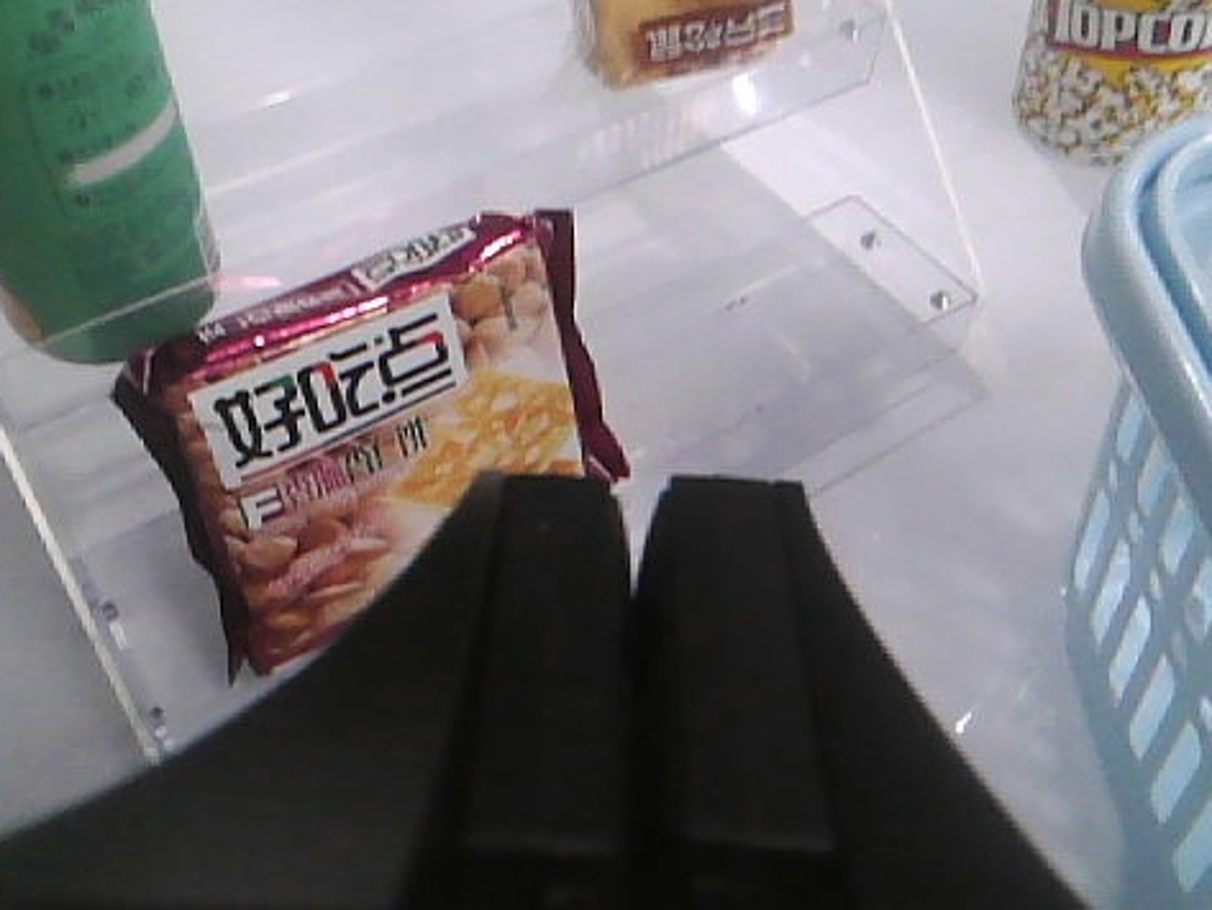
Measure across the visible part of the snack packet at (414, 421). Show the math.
Physical span ≈ 13.4 cm
Edge pixels: (186, 519), (582, 349)
Span in pixels = √((582 - 186)² + (519 - 349)²) = 431 px
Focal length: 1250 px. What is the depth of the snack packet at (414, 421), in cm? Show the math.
Depth = focal length × physical span / span in pixels = 1250 × 13.4 / 431 = 38.9 cm
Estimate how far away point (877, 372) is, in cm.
53.0
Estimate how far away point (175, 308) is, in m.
0.373
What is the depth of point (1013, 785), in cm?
40.4
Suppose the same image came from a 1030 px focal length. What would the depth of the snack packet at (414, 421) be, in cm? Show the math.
Depth = focal length × physical span / span in pixels = 1030 × 13.4 / 431 = 32.0 cm
